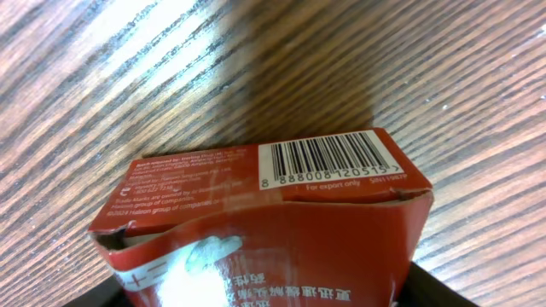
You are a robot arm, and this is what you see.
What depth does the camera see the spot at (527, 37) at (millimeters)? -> 70 mm
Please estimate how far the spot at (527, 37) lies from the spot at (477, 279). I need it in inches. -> 3.8 in
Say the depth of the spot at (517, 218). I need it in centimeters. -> 10.0 cm
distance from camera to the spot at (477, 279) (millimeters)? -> 115 mm
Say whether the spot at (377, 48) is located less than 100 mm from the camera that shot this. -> yep
